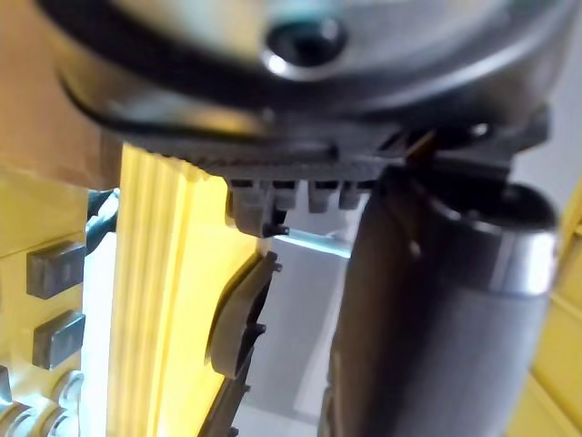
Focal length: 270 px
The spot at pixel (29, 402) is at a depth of 0.610 m.
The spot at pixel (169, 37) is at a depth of 0.039 m.
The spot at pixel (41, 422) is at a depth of 0.651 m.
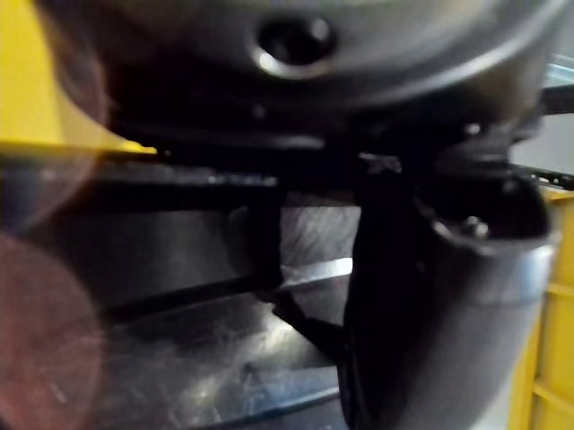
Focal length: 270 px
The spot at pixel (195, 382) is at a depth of 0.081 m.
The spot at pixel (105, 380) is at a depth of 0.075 m.
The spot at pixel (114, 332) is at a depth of 0.075 m.
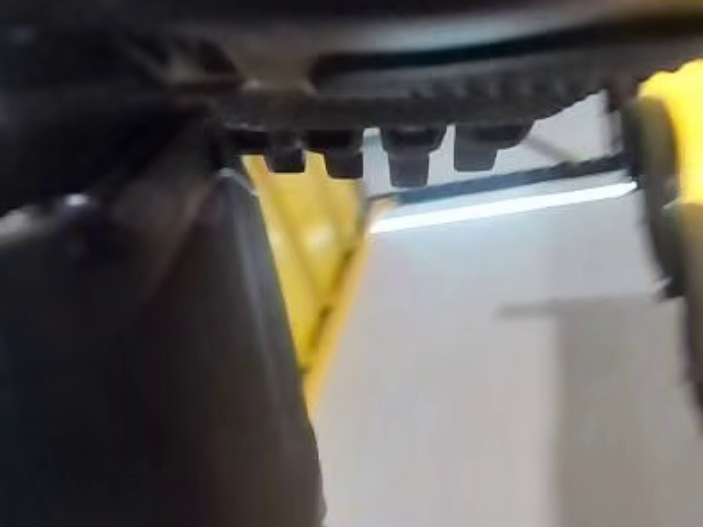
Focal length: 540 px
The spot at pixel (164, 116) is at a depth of 0.061 m.
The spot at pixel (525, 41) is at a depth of 0.057 m.
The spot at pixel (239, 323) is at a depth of 0.068 m.
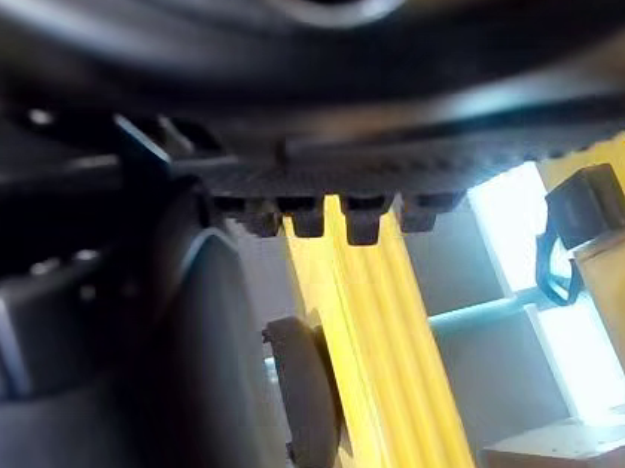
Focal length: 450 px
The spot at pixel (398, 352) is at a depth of 0.225 m.
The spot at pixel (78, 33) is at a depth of 0.045 m.
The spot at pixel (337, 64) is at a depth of 0.050 m.
